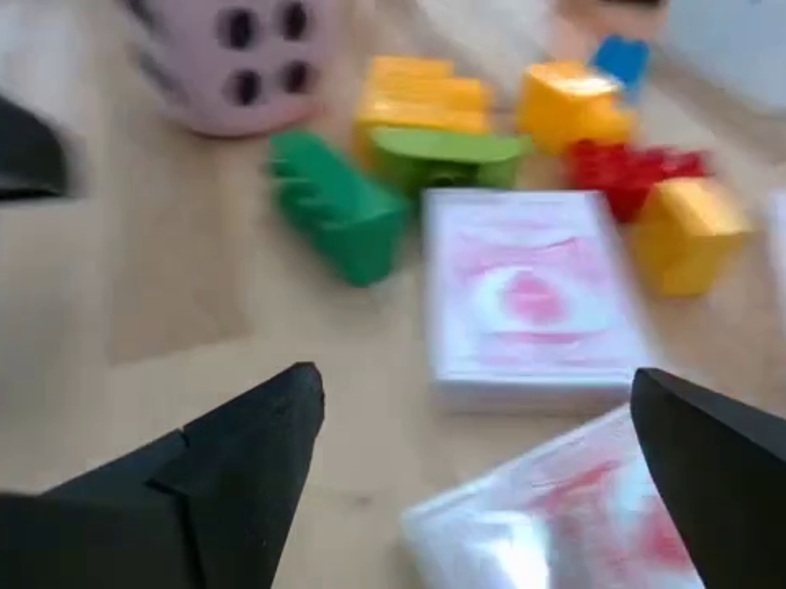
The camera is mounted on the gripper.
- From the jaws, how far left or right is the wrapped card located at column 583, row 516? Tell me briefly.
- 2.7 centimeters right or so.
